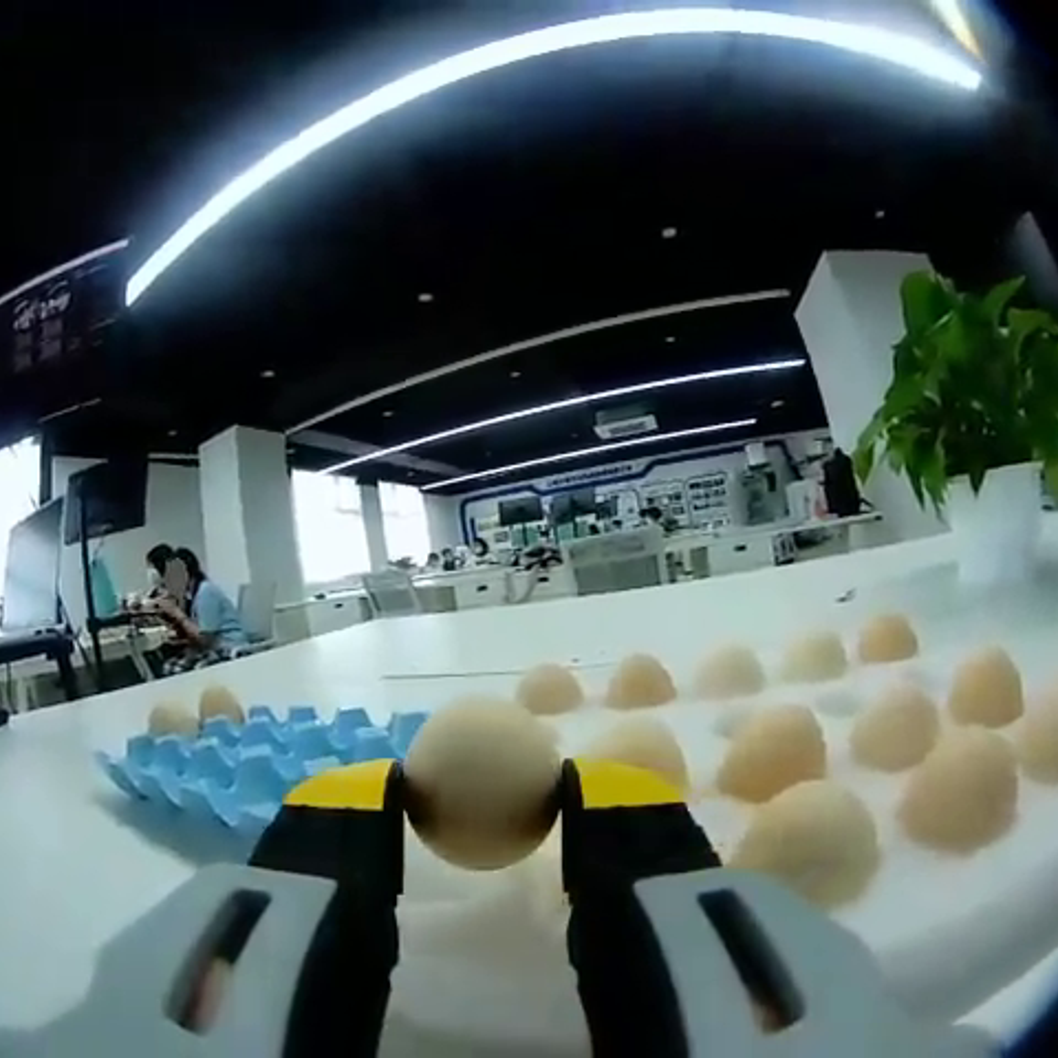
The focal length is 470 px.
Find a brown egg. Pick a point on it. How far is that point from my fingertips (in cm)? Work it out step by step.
Where the fingertips would meet: at (521, 736), depth ≈ 12.8 cm
Brown egg: at (547, 688), depth ≈ 25.4 cm
Forward = object depth - fingertip depth = 25.4 - 12.8 = 12.6 cm
Right of the fingertips ≈ 2.5 cm
Down from the fingertips ≈ 2.5 cm
Total distance = √(forward² + right² + down²) = √(12.6² + 2.5² + 2.5²) = 13.1 cm
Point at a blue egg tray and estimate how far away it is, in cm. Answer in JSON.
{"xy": [252, 776], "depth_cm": 19.5}
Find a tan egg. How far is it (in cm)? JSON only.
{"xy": [483, 761], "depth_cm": 9.6}
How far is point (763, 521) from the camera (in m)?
2.93
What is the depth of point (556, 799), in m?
0.10
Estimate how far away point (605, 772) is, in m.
0.10
